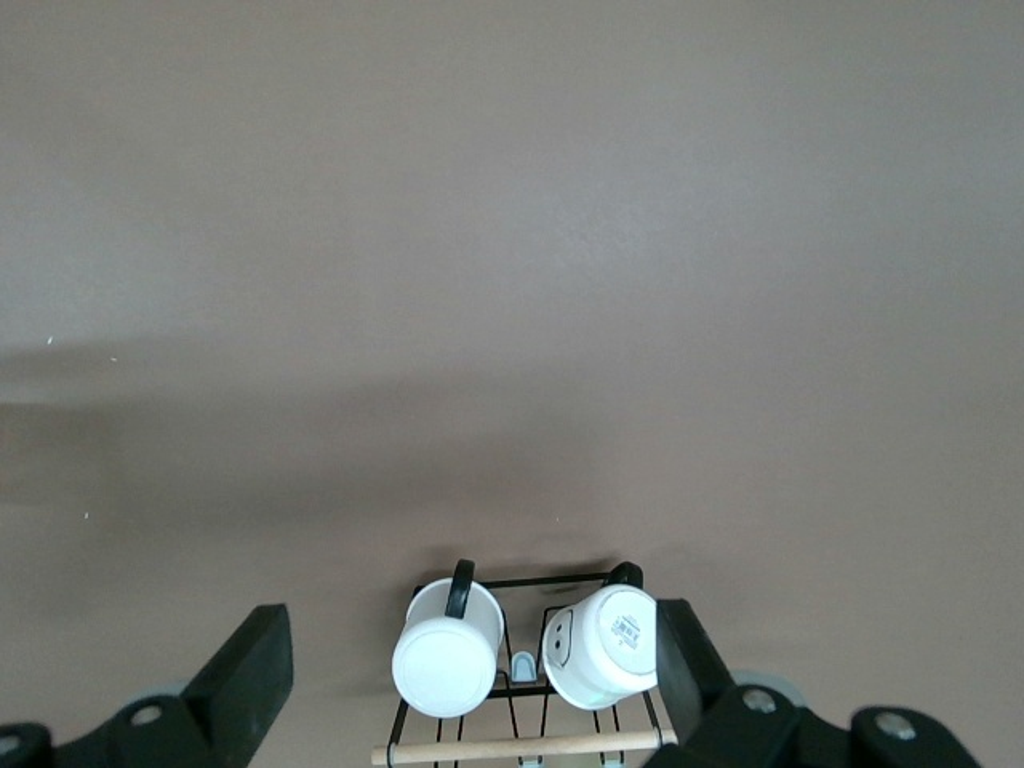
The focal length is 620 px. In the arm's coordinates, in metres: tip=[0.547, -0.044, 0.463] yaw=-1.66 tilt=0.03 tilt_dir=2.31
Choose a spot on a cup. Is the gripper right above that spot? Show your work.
Cup: at (445, 652)
Where the gripper would land: (509, 383)
Gap right in the picture ≈ -0.048 m
Gap up in the picture ≈ -0.188 m
Picture right, in the arm's axes = (cos(yaw), sin(yaw)) = (cos(-1.66), sin(-1.66)) = (-0.089, -0.996)
Picture up, in the arm's axes = (-sin(yaw), cos(yaw)) = (0.996, -0.089)
Move = gap right × picture right + gap up × picture up = -0.048 × (-0.089, -0.996) + (-0.188) × (0.996, -0.089) = (-0.183, 0.065) m
New position = tip + move = (0.547, -0.044) + (-0.183, 0.065) = (0.364, 0.021) m
Distance to move = √((-0.183)² + 0.065²) = 0.194 m
Lined up (within 0.02 m)? 0.194 ≥ 0.02, so no
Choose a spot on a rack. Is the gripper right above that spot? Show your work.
Rack: at (610, 744)
Where the gripper would land: (509, 383)
Gap right in the picture ≈ 0.080 m
Gap up in the picture ≈ -0.270 m
Picture right, in the arm's axes = (cos(yaw), sin(yaw)) = (cos(-1.66), sin(-1.66)) = (-0.089, -0.996)
Picture up, in the arm's axes = (-sin(yaw), cos(yaw)) = (0.996, -0.089)
Move = gap right × picture right + gap up × picture up = 0.080 × (-0.089, -0.996) + (-0.270) × (0.996, -0.089) = (-0.276, -0.056) m
New position = tip + move = (0.547, -0.044) + (-0.276, -0.056) = (0.271, -0.100) m
Distance to move = √((-0.276)² + (-0.056)²) = 0.282 m
Lined up (within 0.02 m)? 0.282 ≥ 0.02, so no
